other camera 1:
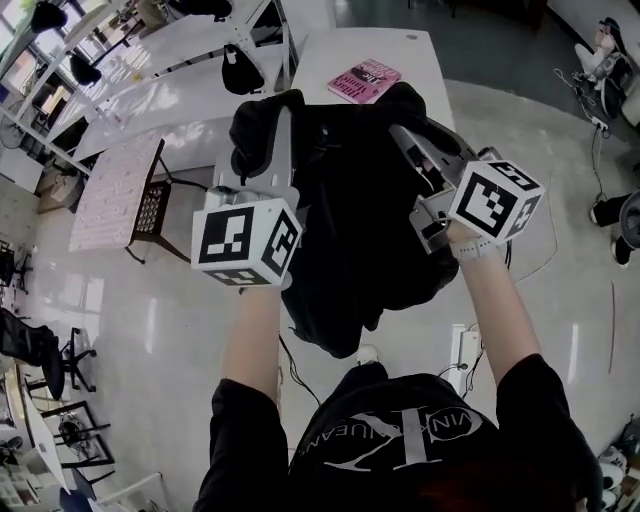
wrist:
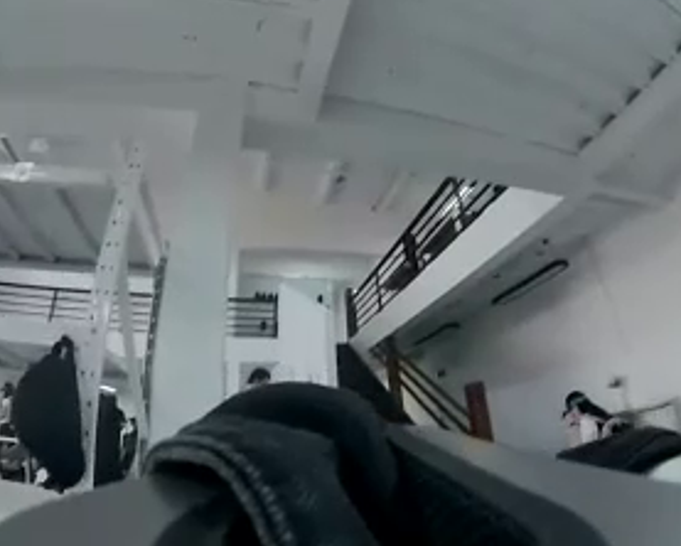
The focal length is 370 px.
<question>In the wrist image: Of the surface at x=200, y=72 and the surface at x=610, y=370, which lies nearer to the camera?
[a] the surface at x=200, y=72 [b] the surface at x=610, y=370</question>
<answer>[a] the surface at x=200, y=72</answer>
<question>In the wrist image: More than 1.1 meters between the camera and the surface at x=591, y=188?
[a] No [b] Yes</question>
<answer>[b] Yes</answer>
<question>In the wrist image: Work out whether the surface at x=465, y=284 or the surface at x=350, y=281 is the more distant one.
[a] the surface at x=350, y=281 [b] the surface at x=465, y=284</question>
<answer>[a] the surface at x=350, y=281</answer>
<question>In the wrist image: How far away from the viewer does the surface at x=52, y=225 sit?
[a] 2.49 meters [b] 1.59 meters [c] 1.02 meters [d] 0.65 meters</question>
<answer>[c] 1.02 meters</answer>
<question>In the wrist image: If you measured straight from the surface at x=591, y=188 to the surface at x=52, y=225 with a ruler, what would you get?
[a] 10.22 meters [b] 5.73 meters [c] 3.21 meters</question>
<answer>[c] 3.21 meters</answer>
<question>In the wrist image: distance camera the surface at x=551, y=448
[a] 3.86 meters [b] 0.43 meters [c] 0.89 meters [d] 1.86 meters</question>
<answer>[a] 3.86 meters</answer>
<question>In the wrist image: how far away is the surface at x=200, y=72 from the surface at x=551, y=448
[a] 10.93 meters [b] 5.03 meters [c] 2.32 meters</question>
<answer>[b] 5.03 meters</answer>
